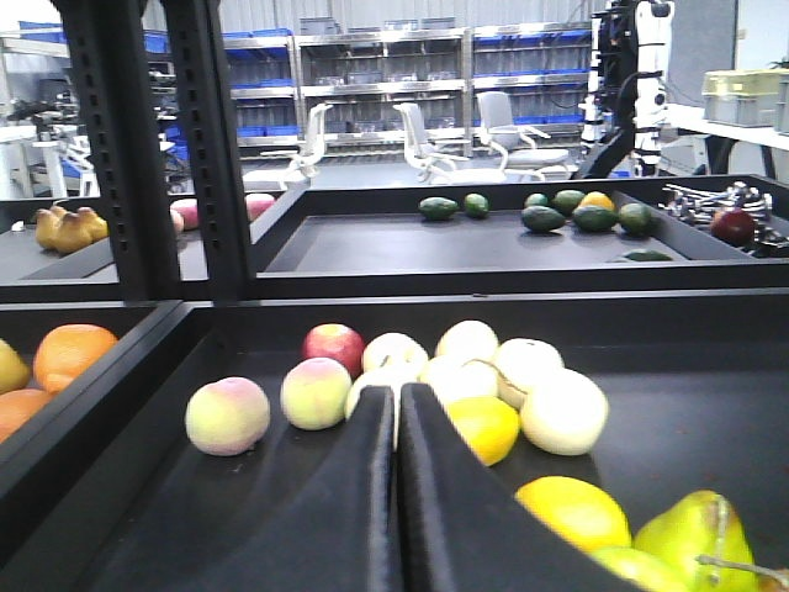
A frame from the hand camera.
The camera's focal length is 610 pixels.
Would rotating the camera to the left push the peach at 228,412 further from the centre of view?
No
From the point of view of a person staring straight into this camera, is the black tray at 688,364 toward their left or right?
Left
